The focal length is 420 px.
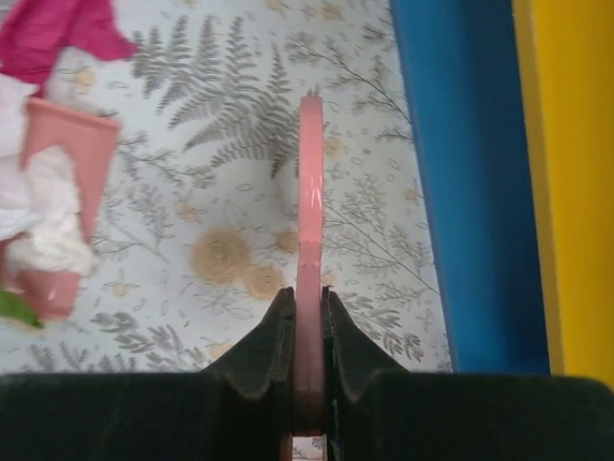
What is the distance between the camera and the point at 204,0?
29.4 cm

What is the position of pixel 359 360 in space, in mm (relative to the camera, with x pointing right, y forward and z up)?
(10, 83, -26)

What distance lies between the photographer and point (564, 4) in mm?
196

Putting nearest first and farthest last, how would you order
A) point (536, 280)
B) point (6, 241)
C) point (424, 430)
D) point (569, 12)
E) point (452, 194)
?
point (424, 430) → point (569, 12) → point (6, 241) → point (452, 194) → point (536, 280)

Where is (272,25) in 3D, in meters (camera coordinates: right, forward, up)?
(-0.025, 0.306, 0.147)

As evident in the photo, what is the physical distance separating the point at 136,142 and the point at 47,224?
0.275 ft

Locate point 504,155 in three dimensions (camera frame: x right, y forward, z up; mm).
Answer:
(165, 350, 62)

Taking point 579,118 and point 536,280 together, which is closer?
point 579,118

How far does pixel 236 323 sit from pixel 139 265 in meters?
0.09

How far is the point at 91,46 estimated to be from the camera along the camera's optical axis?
0.907 feet

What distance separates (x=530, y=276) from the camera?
0.38m

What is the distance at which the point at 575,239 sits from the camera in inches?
8.68

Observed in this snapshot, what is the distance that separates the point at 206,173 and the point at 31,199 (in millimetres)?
117

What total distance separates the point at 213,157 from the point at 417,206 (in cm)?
17.0

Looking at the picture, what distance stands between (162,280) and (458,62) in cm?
28.4

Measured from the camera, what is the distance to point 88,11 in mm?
272

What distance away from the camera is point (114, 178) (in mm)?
301

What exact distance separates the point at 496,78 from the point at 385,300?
0.20m

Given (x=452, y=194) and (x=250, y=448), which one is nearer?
(x=250, y=448)

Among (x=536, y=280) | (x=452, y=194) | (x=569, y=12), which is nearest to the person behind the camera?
(x=569, y=12)

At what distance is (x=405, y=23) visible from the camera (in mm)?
318

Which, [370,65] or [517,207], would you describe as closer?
[370,65]

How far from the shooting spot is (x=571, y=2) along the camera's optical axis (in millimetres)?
196
